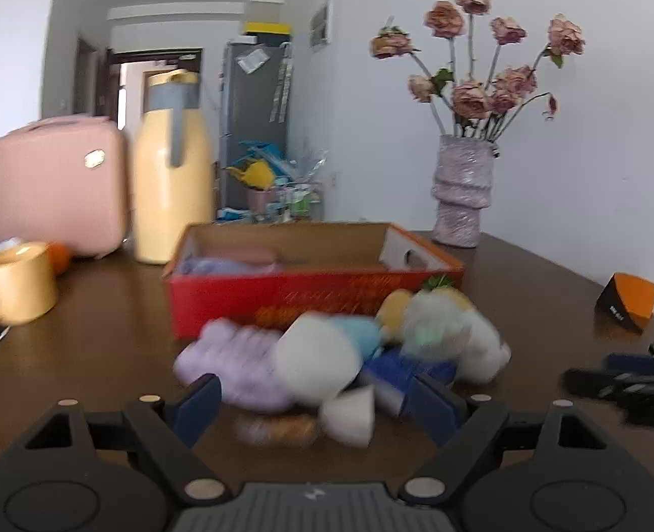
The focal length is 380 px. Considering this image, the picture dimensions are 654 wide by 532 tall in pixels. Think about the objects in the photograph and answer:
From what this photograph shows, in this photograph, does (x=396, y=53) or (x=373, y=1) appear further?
(x=373, y=1)

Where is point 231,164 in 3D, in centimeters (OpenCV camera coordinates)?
(-81.8, -87.6, 309.0)

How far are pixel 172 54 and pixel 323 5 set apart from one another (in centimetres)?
277.1

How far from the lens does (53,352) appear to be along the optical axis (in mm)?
310

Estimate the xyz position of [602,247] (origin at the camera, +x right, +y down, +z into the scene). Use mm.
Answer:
(585, -48, 642)

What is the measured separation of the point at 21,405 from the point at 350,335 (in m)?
0.31

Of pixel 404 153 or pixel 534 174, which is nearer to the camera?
pixel 534 174

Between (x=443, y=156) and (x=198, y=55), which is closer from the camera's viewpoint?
(x=443, y=156)

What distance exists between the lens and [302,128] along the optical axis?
273.1 cm

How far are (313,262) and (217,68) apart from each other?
453.8 centimetres

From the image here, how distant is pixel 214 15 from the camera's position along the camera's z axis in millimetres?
3763

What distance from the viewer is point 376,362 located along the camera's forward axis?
308 mm

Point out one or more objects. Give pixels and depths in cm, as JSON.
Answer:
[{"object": "table", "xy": [82, 333], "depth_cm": 35.5}]

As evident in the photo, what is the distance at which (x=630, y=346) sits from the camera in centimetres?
39.9

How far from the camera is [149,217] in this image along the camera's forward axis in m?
0.55

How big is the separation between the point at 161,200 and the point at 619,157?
86.4 cm

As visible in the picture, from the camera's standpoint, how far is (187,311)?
0.36 metres

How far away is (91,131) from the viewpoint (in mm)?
502
